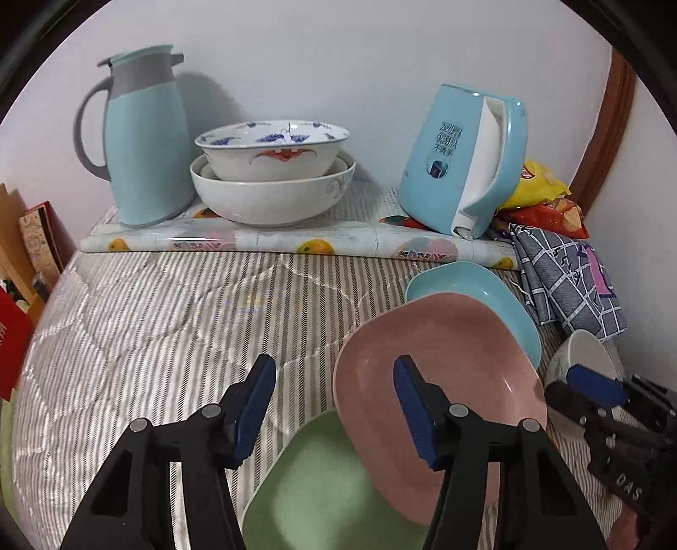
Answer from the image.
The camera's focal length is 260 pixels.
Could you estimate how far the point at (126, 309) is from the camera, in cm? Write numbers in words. Twenty centimetres
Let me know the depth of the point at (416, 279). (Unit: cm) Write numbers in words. Twenty-three centimetres
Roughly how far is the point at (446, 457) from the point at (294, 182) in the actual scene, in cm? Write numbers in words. Twenty-two centimetres
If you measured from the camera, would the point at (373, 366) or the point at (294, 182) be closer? The point at (373, 366)
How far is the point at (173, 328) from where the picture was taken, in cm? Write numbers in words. Twenty centimetres
